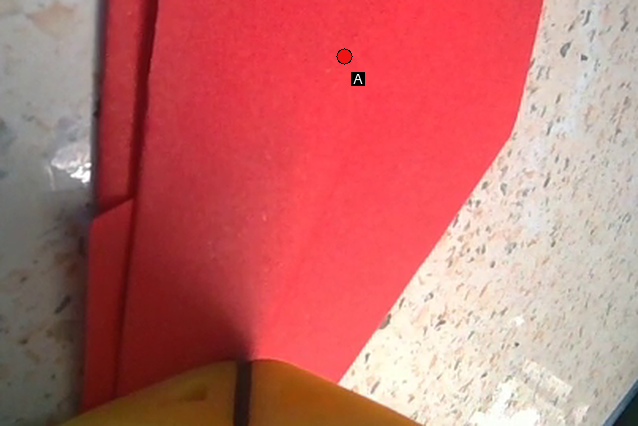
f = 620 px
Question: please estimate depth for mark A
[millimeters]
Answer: 85 millimeters.

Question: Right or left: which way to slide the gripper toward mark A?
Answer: Right.

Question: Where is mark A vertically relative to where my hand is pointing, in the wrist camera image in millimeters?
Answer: Up by 48 millimeters.

